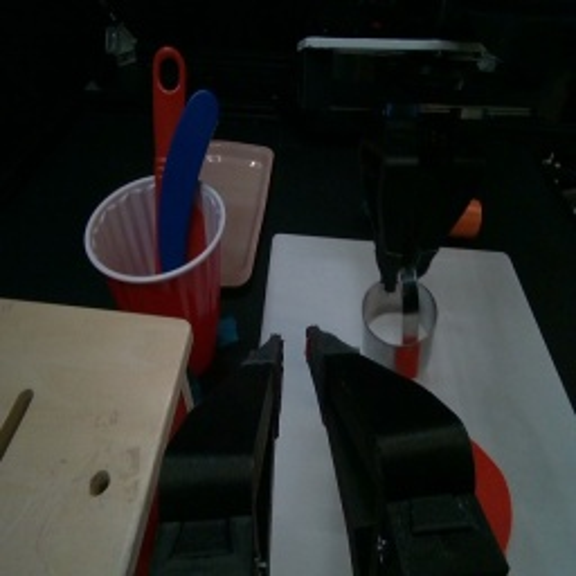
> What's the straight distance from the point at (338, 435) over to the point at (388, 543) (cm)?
Approximately 4.4 cm.
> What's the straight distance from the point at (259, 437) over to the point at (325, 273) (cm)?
Approximately 29.8 cm.
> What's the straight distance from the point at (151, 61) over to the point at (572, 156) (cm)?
Approximately 71.6 cm.
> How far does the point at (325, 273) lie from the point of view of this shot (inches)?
14.6 in.
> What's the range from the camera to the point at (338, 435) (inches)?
Close to 4.5 in.
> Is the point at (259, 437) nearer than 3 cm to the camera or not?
Nope
